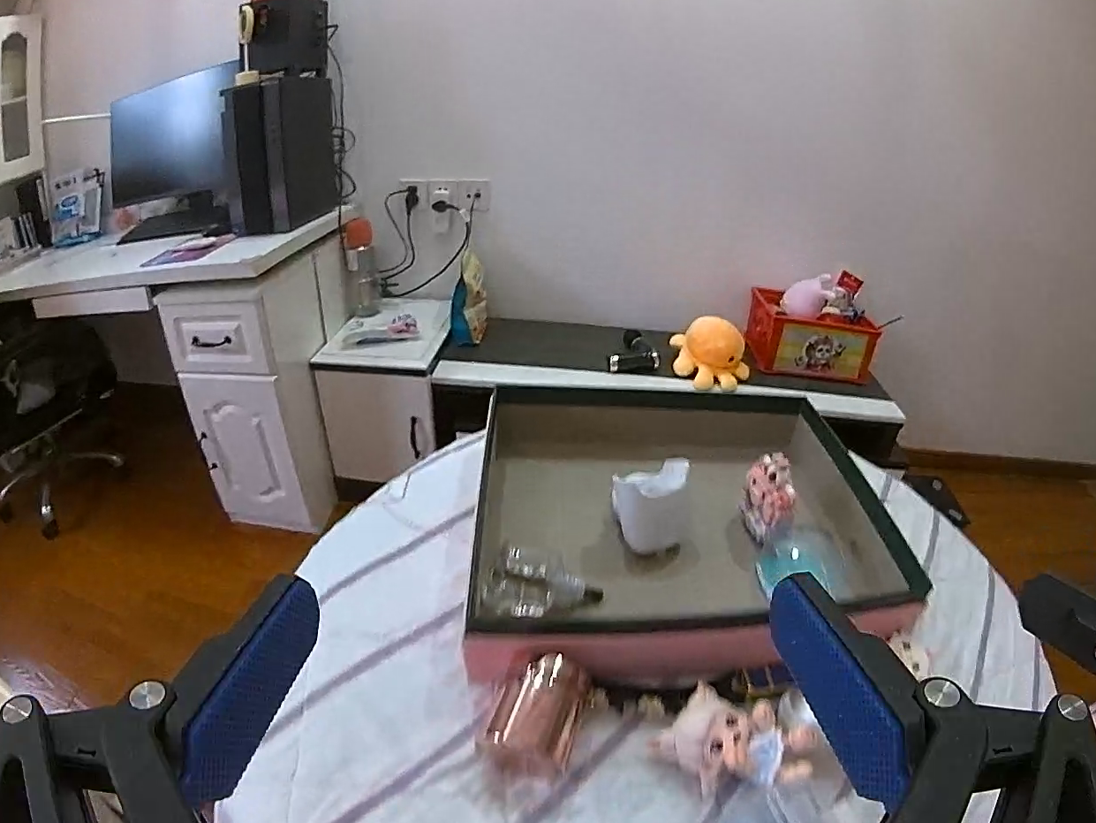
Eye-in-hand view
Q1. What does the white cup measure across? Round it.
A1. 5 cm

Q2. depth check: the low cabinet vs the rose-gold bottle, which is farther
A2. The low cabinet

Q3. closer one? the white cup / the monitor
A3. The white cup

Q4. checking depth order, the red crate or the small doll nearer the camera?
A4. The small doll

